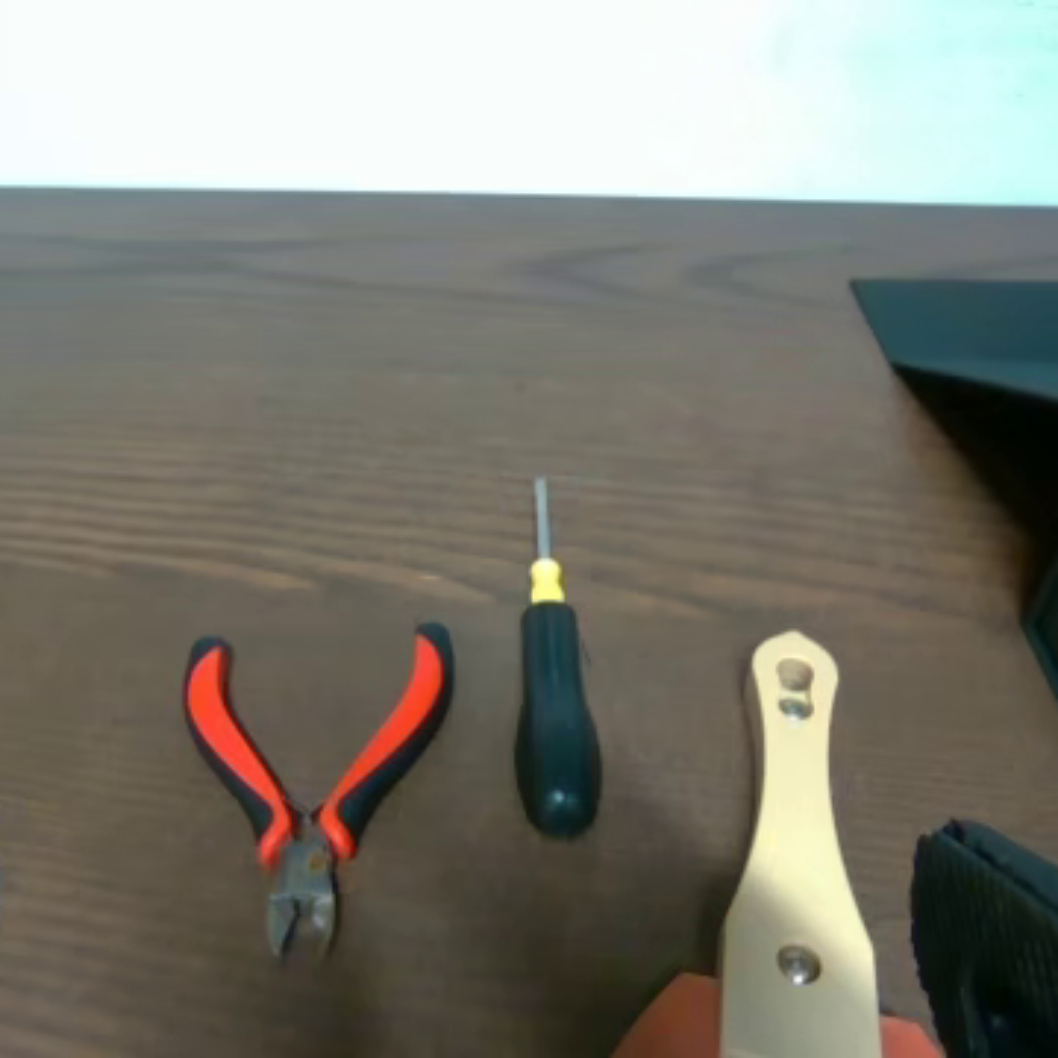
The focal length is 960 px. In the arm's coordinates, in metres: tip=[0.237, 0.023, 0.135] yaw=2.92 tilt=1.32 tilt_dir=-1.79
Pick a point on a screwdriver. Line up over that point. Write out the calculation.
Screwdriver: at (556, 745)
Going straight down, the gripper lands: below the image
Gap right in the image ≈ 0.026 m
Gap up in the image ≈ 0.113 m
Image right, in the arm's axes = (cos(yaw), sin(yaw)) = (cos(2.92), sin(2.92)) = (-0.976, 0.220)
Image up, in the arm's axes = (-sin(yaw), cos(yaw)) = (-0.220, -0.976)
Move = gap right × image right + gap up × image up = 0.026 × (-0.976, 0.220) + 0.113 × (-0.220, -0.976) = (-0.050, -0.105) m
Goal = tip + move = (0.237, 0.023) + (-0.050, -0.105) = (0.187, -0.082) m
Distance to move = √((-0.050)² + (-0.105)²) = 0.116 m
Lined up already (within 0.02 m)? 0.116 ≥ 0.02, so no
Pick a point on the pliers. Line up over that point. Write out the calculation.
Pliers: at (310, 839)
Going straight down, the gripper lands: below the image
Gap right in the image ≈ -0.042 m
Gap up in the image ≈ 0.091 m
Image right, in the arm's axes = (cos(yaw), sin(yaw)) = (cos(2.92), sin(2.92)) = (-0.976, 0.220)
Image up, in the arm's axes = (-sin(yaw), cos(yaw)) = (-0.220, -0.976)
Move = gap right × image right + gap up × image up = -0.042 × (-0.976, 0.220) + 0.091 × (-0.220, -0.976) = (0.021, -0.098) m
Goal = tip + move = (0.237, 0.023) + (0.021, -0.098) = (0.258, -0.075) m
Distance to move = √(0.021² + (-0.098)²) = 0.100 m
Lined up already (within 0.02 m)? 0.100 ≥ 0.02, so no
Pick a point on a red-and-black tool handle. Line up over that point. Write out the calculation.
Red-and-black tool handle: at (401, 739)
Going straight down, the gripper lands: below the image
Gap right in the image ≈ -0.019 m
Gap up in the image ≈ 0.122 m
Image right, in the arm's axes = (cos(yaw), sin(yaw)) = (cos(2.92), sin(2.92)) = (-0.976, 0.220)
Image up, in the arm's axes = (-sin(yaw), cos(yaw)) = (-0.220, -0.976)
Move = gap right × image right + gap up × image up = -0.019 × (-0.976, 0.220) + 0.122 × (-0.220, -0.976) = (-0.008, -0.123) m
Goal = tip + move = (0.237, 0.023) + (-0.008, -0.123) = (0.229, -0.100) m
Distance to move = √((-0.008)² + (-0.123)²) = 0.123 m
Lined up already (within 0.02 m)? 0.123 ≥ 0.02, so no
